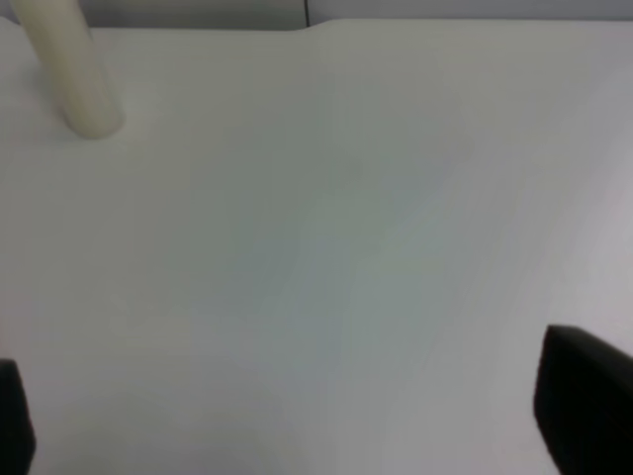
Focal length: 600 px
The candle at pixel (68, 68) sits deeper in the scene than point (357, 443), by 10.5 cm.
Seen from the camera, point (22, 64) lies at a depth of 52.4 cm.
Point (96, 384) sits 34.0 cm from the camera.
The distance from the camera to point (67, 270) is 39.0 cm.
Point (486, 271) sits 38.0 cm from the camera.
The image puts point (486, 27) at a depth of 53.8 cm.
